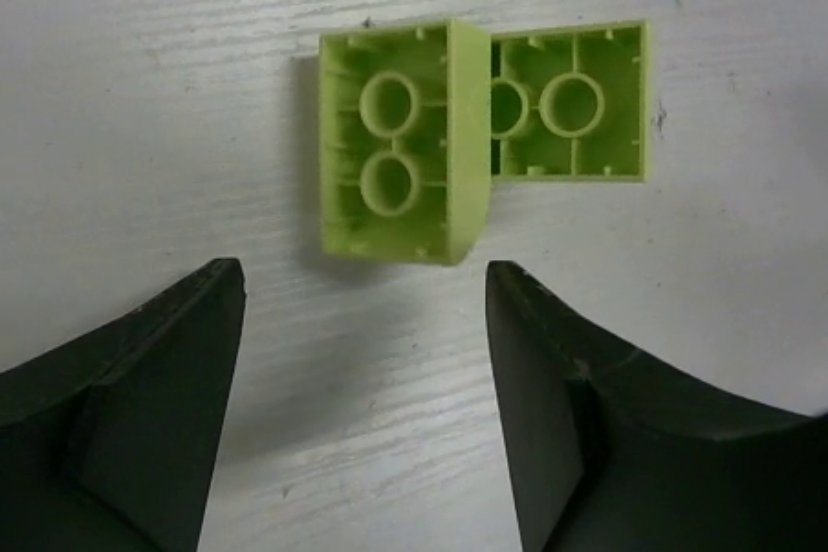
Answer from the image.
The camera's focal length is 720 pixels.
Do you know how far the fingertips are from the yellow-green lego at [403, 90] (cm)? A rough figure will do. Write numbers in words.
=> four centimetres
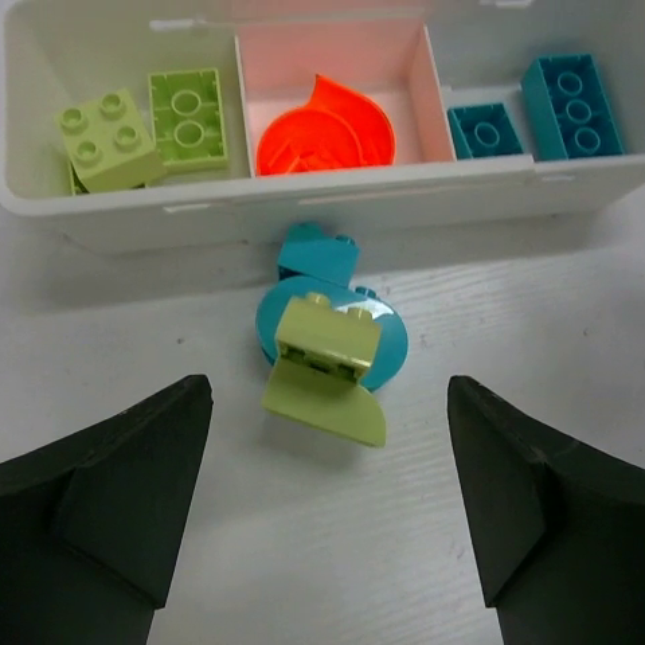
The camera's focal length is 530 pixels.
Do you know how far the fingertips are from the yellow-green lego at [113, 153] (cm)? A rough figure will do. Write numbers in words.
=> thirteen centimetres
